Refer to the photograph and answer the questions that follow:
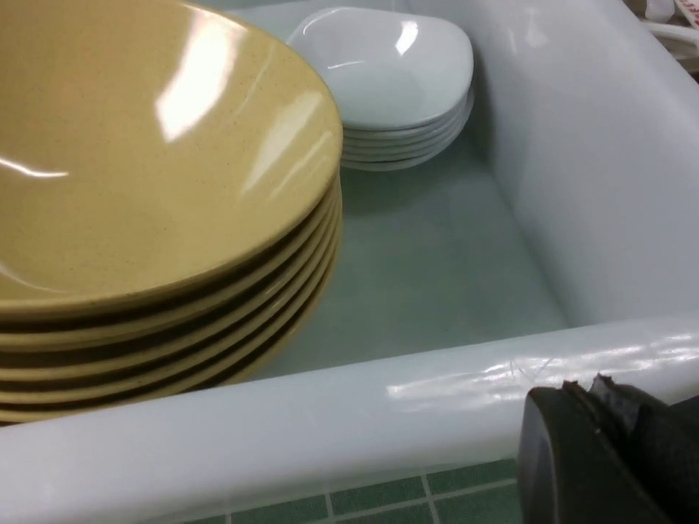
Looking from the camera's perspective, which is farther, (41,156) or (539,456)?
(41,156)

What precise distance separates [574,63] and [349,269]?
6.69 inches

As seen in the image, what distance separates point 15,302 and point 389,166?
260mm

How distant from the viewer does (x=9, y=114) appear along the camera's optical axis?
328 millimetres

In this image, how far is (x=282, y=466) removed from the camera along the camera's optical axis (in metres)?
0.181

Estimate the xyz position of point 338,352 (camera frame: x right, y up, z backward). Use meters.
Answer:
(-0.006, -0.051, -0.370)

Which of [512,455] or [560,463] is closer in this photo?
[560,463]

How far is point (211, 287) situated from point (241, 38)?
0.525 ft

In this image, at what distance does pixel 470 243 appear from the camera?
0.422 meters

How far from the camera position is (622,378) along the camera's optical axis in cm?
20.2

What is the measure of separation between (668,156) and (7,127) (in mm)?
310

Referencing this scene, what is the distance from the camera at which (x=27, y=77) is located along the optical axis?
0.331m

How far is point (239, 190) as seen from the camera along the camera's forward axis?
325 mm

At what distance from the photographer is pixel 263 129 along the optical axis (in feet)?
1.071

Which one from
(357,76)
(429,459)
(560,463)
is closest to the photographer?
(560,463)

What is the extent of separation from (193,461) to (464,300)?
24.2 centimetres

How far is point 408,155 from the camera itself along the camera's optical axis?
1.364ft

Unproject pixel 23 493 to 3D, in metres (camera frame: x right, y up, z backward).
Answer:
(-0.088, -0.063, -0.176)

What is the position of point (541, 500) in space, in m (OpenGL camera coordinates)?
(0.030, -0.037, -0.103)

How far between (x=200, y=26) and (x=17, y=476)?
243 mm

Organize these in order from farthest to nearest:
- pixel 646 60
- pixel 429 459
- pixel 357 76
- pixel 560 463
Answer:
pixel 357 76
pixel 646 60
pixel 429 459
pixel 560 463

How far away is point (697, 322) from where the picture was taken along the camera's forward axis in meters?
0.213

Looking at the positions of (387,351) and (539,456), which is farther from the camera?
(387,351)
